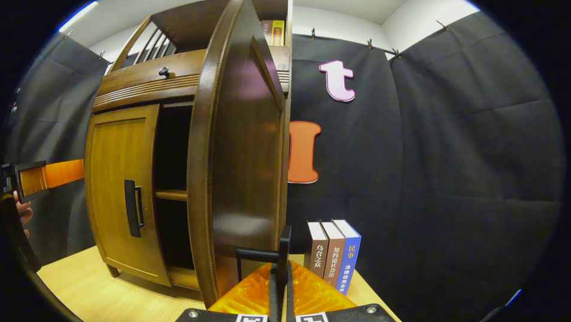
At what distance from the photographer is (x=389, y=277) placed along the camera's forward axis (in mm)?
817

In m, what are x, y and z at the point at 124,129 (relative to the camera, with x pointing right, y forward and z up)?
(-0.399, 0.348, 0.099)

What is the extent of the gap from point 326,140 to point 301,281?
2.772ft

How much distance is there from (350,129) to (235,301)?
0.948 m

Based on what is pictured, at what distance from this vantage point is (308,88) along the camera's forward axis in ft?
3.005

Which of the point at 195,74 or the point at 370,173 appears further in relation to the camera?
the point at 370,173

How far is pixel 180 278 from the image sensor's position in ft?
1.265

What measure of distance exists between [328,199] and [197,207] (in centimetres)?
82.8

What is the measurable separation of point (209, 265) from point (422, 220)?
108.4 cm

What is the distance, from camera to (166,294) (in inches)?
14.61

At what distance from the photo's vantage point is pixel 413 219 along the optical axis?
2.712 feet

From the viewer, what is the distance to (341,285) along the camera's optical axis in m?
0.397

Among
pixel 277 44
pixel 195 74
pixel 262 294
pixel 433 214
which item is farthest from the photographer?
pixel 433 214

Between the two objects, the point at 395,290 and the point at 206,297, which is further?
the point at 395,290

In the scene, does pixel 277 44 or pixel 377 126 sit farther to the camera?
pixel 377 126

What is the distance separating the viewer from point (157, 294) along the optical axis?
35.9 cm

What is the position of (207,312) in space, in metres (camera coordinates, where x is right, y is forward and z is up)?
(-0.035, 0.056, -0.078)

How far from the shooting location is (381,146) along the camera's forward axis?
0.915m

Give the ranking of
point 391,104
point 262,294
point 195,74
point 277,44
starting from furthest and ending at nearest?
point 391,104 > point 277,44 > point 195,74 > point 262,294

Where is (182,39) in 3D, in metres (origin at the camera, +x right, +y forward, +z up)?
(-0.528, 0.710, 0.750)

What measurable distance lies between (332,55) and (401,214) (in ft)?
3.623

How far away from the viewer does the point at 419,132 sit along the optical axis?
2.852 feet

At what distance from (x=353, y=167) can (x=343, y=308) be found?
2.912ft
